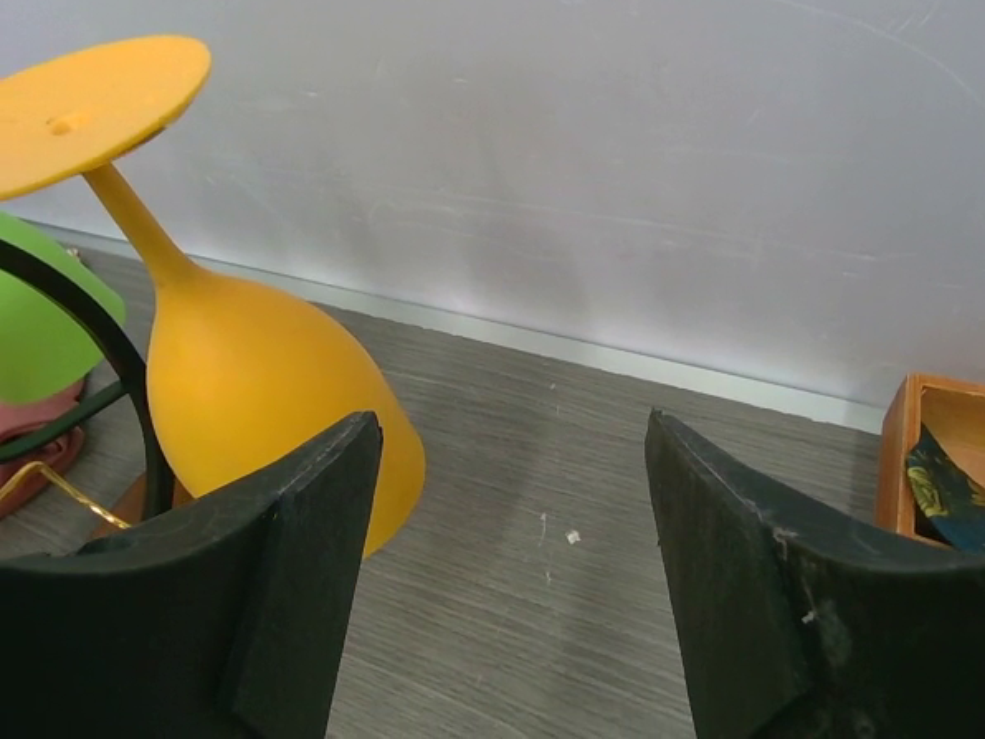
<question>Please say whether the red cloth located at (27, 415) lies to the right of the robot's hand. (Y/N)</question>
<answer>N.</answer>
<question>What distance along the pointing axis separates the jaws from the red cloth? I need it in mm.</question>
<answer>Around 151 millimetres.</answer>
